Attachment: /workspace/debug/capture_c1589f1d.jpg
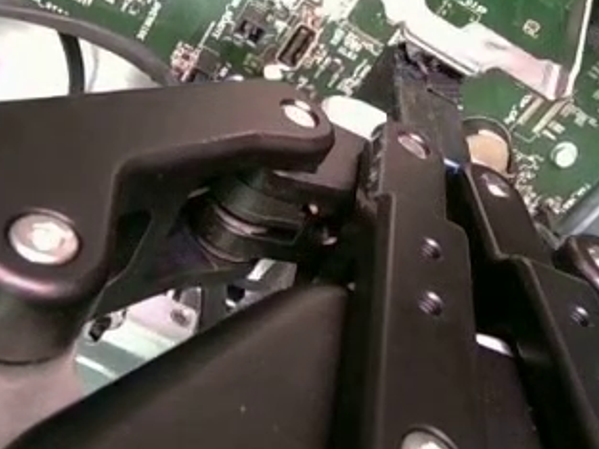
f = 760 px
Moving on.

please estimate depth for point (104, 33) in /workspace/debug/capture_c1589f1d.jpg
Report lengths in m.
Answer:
0.208
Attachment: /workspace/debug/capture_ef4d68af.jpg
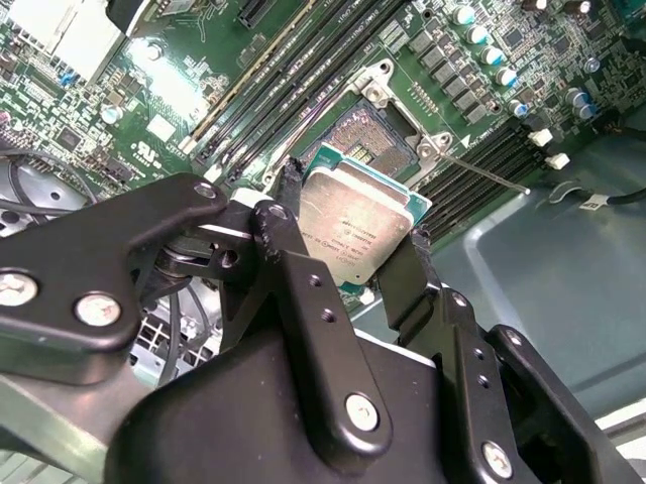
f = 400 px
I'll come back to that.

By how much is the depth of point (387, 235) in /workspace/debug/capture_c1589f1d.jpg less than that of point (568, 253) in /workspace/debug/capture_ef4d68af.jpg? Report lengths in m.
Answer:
0.117
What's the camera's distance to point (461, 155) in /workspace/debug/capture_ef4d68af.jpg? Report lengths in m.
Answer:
0.244
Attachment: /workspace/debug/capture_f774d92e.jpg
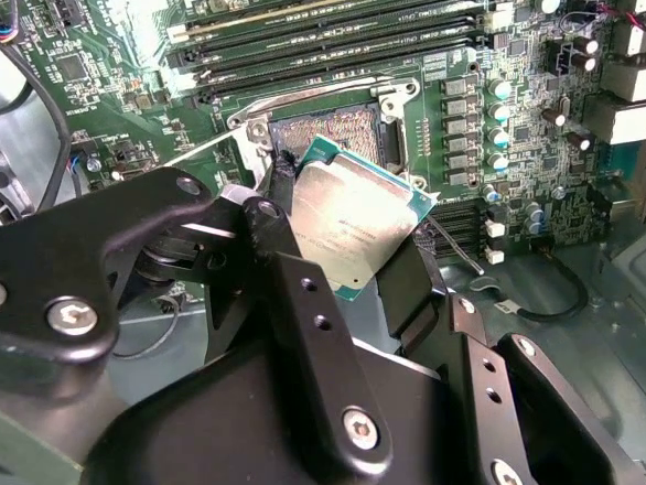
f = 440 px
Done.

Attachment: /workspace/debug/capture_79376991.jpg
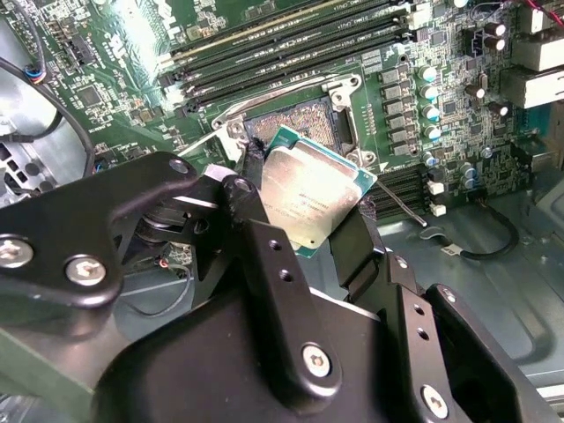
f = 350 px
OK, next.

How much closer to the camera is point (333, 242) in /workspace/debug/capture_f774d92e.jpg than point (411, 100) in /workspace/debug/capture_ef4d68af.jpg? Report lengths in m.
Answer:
0.078
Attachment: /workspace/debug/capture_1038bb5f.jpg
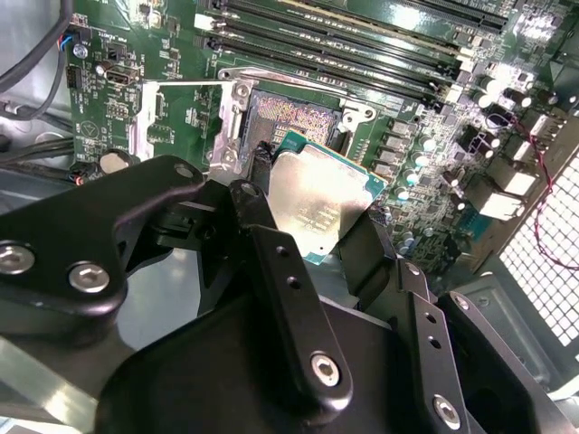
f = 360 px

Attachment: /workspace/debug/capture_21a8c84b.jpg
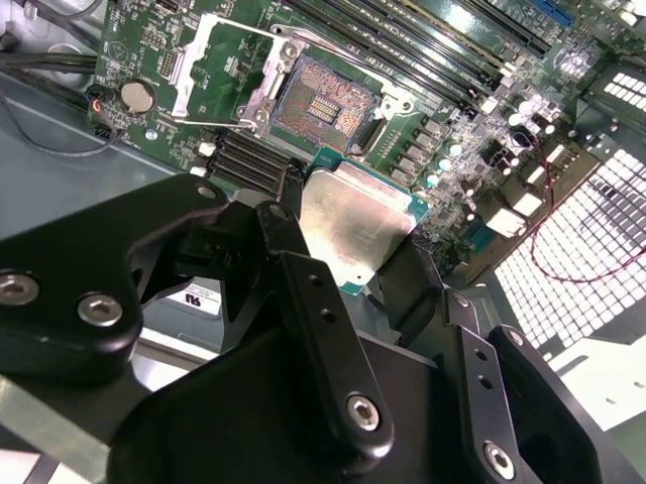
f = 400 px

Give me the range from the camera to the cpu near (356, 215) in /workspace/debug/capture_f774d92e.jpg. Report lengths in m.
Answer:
0.143
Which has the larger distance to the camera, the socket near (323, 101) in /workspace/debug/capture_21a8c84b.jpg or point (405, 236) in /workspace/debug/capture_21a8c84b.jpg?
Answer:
socket near (323, 101) in /workspace/debug/capture_21a8c84b.jpg
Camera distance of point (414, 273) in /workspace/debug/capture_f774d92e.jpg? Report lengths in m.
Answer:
0.137
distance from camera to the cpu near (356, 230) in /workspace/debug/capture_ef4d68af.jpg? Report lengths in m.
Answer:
0.148
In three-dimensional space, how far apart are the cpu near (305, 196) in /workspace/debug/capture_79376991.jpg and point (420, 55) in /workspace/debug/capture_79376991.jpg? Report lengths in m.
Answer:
0.139
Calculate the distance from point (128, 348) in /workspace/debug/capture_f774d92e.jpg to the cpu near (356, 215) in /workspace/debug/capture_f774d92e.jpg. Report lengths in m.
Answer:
0.212
